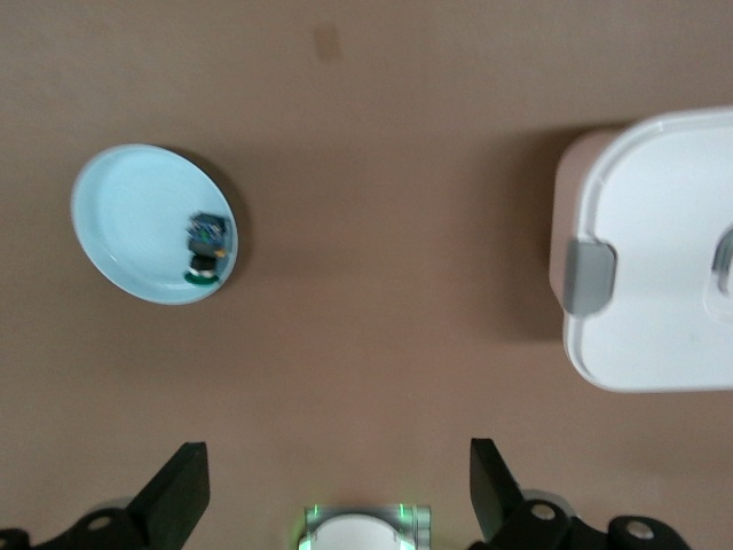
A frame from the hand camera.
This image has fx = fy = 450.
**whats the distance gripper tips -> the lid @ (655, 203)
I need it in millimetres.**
My estimate: 300 millimetres.

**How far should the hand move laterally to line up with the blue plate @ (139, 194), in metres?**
Roughly 0.251 metres to the left.

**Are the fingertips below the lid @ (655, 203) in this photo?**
Yes.

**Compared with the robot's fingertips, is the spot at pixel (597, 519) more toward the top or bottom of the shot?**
The spot at pixel (597, 519) is nearer the bottom of the shot than the robot's fingertips.

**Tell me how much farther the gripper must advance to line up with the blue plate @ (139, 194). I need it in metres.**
About 0.345 metres.

